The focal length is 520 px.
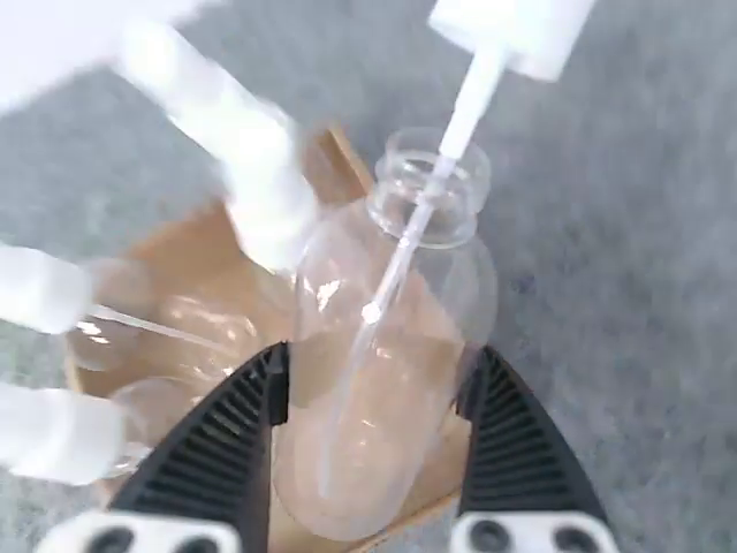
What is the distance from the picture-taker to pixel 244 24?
354 mm

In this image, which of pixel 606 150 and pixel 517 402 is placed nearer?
pixel 517 402

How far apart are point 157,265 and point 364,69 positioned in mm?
164

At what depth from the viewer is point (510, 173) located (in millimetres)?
250

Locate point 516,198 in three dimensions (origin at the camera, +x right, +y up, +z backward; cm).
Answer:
(6.5, 3.7, -24.4)

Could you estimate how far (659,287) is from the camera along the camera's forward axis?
0.696 ft

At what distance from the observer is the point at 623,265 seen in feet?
0.72

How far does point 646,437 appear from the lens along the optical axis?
0.20 m

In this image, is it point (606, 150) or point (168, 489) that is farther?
point (606, 150)

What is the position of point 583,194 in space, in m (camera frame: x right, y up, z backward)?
(0.093, 0.038, -0.236)

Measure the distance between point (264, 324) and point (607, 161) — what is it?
18.7 centimetres

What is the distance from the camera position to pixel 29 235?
1.160ft

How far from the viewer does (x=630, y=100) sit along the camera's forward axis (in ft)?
0.80

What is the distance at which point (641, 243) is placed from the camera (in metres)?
0.22

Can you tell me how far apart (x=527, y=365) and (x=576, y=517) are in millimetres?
143

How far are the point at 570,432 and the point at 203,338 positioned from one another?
0.19 m

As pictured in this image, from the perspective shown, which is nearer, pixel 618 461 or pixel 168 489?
pixel 168 489

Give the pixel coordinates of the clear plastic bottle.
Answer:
(392,278)
